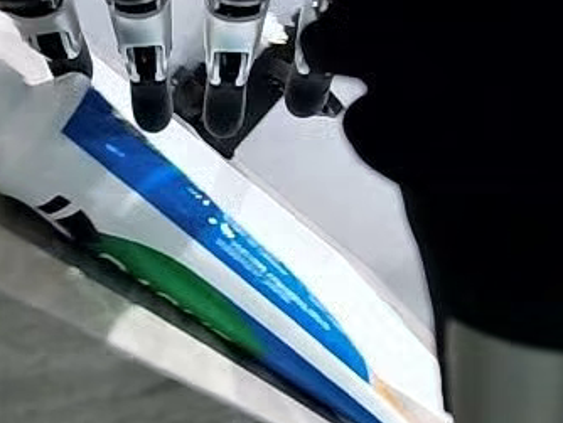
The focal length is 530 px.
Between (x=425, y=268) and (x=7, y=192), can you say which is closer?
(x=425, y=268)

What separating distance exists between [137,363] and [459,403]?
0.069 meters

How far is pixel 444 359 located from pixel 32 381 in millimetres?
85

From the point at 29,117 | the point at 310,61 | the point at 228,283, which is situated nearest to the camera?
the point at 310,61

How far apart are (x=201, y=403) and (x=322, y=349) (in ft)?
0.232

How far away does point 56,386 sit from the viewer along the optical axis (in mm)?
115

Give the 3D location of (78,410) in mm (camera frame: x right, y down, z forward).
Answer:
(-49, 48, 122)

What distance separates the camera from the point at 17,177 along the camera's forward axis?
11.9 centimetres

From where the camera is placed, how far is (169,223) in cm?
14.1

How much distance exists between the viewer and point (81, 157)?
0.122 m

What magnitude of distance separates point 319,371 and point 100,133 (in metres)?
0.124

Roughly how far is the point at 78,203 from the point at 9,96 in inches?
1.29

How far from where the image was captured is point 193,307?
0.522ft

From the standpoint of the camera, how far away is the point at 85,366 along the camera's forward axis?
11.6 centimetres

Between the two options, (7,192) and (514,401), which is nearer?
(514,401)

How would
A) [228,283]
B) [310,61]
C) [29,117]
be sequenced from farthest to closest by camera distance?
1. [228,283]
2. [29,117]
3. [310,61]

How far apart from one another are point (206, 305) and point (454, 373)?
0.084 metres

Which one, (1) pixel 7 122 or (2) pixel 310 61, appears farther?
(1) pixel 7 122

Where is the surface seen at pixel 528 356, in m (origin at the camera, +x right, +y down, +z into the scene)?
(0.031, 0.019, 0.074)

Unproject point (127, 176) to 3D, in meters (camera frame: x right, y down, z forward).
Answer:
(-0.040, -0.009, 0.130)

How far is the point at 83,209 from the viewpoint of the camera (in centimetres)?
12.9

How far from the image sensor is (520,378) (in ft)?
0.257

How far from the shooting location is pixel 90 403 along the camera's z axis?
0.122 meters
